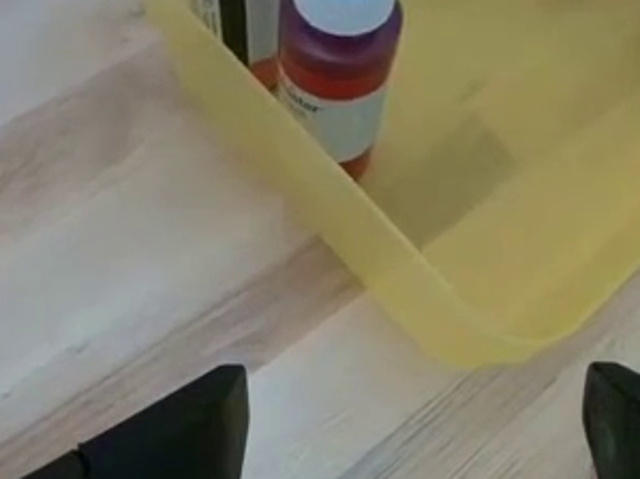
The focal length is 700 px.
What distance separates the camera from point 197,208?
0.25m

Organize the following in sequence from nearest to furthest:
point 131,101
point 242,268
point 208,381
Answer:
point 208,381 → point 242,268 → point 131,101

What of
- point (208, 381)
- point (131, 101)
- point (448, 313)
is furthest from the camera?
point (131, 101)

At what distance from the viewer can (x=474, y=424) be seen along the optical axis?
22.6cm

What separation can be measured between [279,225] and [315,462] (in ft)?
0.28

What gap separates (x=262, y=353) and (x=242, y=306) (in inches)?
0.71

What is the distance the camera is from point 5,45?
10.91 inches

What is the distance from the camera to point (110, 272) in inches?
9.49

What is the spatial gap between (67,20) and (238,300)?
5.37 inches

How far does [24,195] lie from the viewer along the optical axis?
0.824ft

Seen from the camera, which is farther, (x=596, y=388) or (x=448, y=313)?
(x=448, y=313)

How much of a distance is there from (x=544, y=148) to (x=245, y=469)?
166 mm

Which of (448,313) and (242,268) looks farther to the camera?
(242,268)

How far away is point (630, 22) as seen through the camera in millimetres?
303

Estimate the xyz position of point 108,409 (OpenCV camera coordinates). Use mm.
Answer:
(-67, 54, 222)

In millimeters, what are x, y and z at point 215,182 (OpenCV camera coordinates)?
(-38, -20, 258)

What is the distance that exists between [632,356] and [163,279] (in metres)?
0.17

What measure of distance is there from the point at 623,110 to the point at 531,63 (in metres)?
0.04

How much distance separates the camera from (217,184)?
25.7 centimetres

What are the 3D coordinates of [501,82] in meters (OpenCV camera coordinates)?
(0.075, -0.064, 0.285)

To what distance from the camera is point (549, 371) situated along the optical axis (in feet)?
0.77

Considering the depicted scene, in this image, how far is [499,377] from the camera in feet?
0.77

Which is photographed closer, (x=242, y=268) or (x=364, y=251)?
(x=364, y=251)
